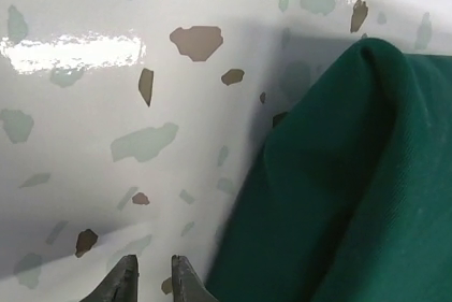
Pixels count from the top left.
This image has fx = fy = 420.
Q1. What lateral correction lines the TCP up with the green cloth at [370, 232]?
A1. right: 6.7 centimetres

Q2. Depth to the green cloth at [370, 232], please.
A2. 12.8 centimetres

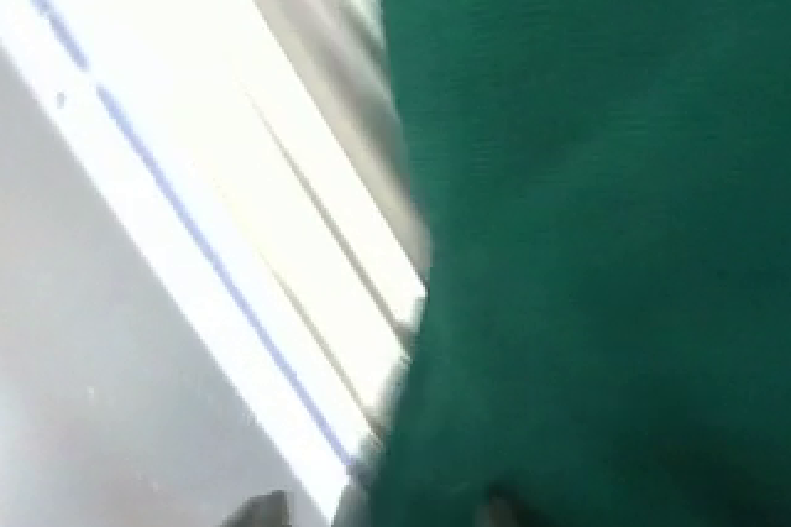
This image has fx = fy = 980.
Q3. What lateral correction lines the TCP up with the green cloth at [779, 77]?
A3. right: 4.8 centimetres

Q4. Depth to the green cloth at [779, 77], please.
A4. 11.5 centimetres

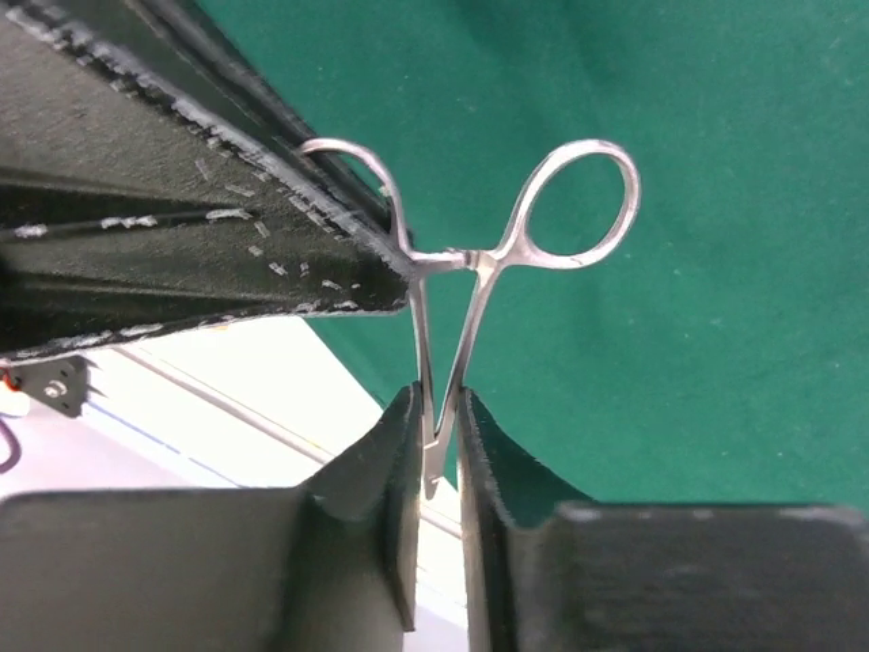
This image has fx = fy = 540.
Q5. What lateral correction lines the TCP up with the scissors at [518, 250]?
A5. right: 1.8 centimetres

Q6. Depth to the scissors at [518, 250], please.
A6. 11.9 centimetres

